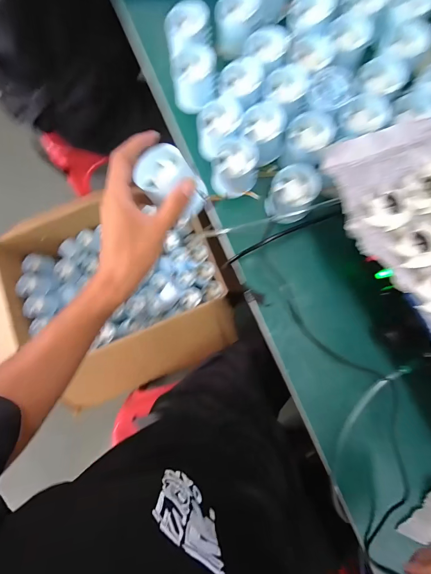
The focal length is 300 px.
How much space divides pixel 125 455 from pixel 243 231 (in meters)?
0.339

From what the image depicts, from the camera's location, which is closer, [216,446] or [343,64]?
[343,64]

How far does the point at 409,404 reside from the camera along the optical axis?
1.134 feet

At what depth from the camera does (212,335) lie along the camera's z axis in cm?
75.3

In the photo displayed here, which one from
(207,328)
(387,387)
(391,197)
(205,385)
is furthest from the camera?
(207,328)

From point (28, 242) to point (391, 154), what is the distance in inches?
31.45

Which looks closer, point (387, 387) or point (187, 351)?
point (387, 387)

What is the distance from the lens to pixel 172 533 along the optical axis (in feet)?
0.596

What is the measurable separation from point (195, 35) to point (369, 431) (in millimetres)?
553

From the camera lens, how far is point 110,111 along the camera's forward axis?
2.000 ft

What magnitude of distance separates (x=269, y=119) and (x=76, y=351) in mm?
351

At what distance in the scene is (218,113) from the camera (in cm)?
38.1

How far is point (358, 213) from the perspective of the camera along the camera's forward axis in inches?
11.81

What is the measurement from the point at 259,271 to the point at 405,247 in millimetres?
172

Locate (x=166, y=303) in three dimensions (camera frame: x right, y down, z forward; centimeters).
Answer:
(-13.1, 4.4, 79.7)

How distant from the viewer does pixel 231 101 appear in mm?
383

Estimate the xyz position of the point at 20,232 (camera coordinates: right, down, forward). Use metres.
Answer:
(-0.485, -0.136, 0.736)

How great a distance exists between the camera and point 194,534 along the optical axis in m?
0.200

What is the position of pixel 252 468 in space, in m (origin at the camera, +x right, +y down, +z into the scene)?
(0.056, 0.269, 0.439)

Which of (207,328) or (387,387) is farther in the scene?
(207,328)

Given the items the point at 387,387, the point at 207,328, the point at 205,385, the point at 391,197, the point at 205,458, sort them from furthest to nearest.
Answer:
the point at 207,328 → the point at 205,385 → the point at 205,458 → the point at 387,387 → the point at 391,197

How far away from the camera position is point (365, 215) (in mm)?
301

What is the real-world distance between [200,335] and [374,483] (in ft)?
1.586
